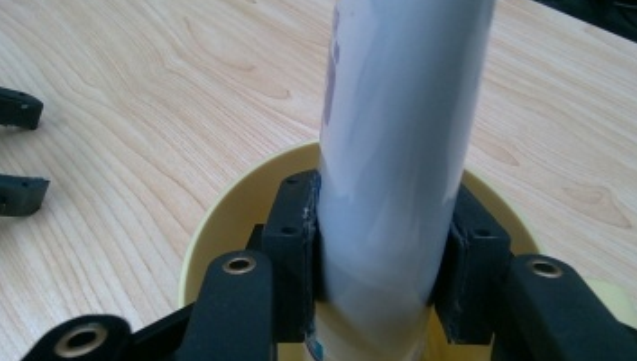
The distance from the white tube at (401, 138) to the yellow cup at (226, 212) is 49 millimeters.
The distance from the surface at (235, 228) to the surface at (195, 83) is 222 millimeters.
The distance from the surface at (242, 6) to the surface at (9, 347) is 293 millimeters.
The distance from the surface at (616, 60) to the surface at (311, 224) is 325 millimeters.
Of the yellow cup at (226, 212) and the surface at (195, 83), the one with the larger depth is the surface at (195, 83).
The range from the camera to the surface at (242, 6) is 350 millimeters.
